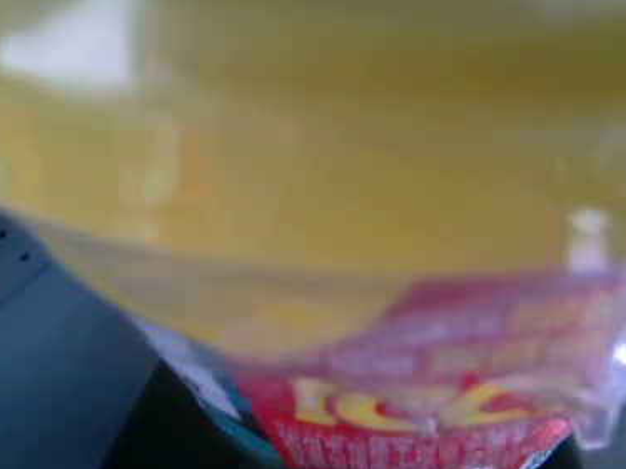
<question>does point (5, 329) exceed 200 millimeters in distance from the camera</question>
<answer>Yes.</answer>
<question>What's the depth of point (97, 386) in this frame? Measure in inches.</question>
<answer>10.7 inches.</answer>
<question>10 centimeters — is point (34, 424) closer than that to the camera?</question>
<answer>No.</answer>
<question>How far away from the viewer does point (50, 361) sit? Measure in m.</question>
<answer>0.281 meters.</answer>
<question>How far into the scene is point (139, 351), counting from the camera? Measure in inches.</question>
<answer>11.1 inches.</answer>
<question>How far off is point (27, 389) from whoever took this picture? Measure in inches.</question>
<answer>10.8 inches.</answer>
